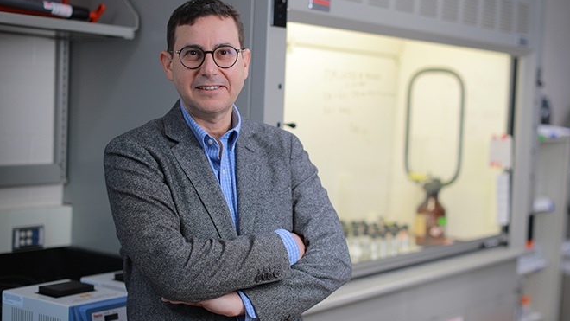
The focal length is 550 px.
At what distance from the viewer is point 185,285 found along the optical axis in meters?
1.07

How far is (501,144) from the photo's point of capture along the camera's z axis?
2.87 metres

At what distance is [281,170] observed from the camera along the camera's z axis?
50.7 inches

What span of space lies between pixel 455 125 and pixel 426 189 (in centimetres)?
42

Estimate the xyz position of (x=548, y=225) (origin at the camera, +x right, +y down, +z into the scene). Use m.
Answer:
(1.62, 0.40, 3.37)

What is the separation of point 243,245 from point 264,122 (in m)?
0.54

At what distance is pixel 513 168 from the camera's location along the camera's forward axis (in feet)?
9.45

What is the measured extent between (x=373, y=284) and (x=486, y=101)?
1.43m

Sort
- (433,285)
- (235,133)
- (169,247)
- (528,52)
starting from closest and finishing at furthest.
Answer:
1. (169,247)
2. (235,133)
3. (433,285)
4. (528,52)

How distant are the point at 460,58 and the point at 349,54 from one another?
0.80 m

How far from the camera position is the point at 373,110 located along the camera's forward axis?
103 inches

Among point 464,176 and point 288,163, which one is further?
point 464,176

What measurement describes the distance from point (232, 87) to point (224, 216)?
28 cm

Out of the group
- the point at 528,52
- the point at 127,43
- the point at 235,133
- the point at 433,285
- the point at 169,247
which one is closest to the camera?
the point at 169,247

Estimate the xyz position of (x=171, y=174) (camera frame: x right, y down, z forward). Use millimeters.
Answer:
(-237, 29, 1162)

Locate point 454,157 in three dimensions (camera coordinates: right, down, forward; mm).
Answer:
(915, -19, 2974)

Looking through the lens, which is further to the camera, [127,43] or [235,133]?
[127,43]

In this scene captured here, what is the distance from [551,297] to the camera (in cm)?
334

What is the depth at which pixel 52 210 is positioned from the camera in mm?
1986

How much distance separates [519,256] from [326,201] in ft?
7.14

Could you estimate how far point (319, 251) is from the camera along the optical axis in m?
1.25

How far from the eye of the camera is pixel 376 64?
2.58m

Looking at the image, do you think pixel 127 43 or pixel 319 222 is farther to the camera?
pixel 127 43
